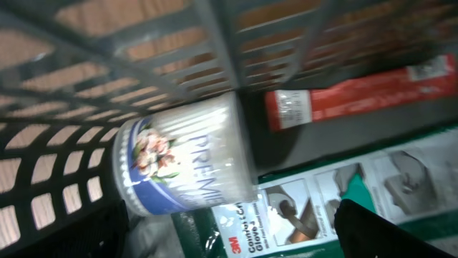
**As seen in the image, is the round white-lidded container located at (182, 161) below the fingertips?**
No

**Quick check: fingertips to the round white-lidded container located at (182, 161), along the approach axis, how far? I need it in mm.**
45 mm

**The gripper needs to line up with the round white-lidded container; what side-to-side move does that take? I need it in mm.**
Left: 28 mm

